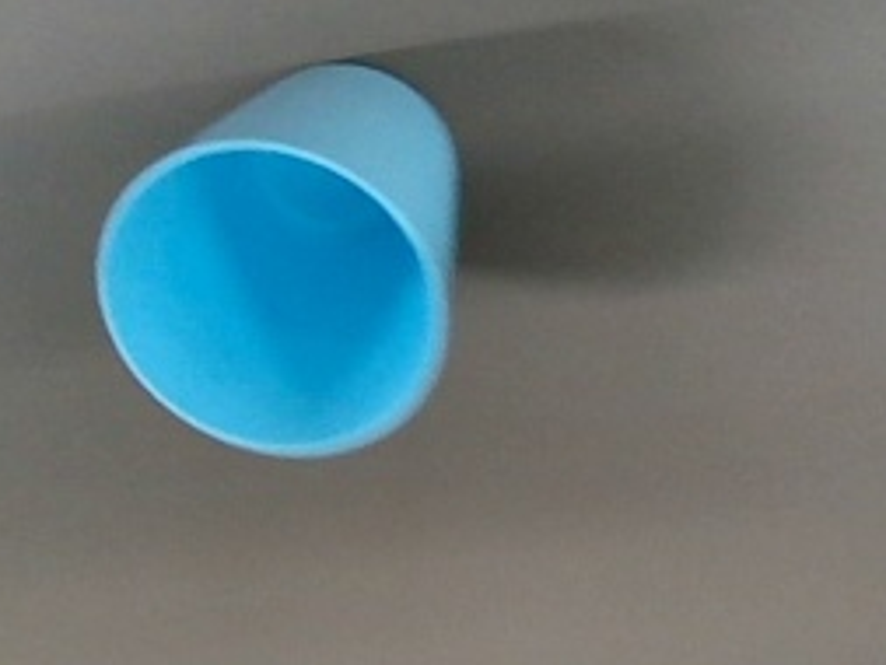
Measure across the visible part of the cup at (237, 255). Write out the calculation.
True size ≈ 7.7 cm
Opposite edges: (101, 248), (454, 268)
Apparent size = √((454 − 101)² + (268 − 248)²) = 354 px
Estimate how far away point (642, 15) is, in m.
0.338
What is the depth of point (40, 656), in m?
0.466
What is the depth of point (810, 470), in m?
0.393
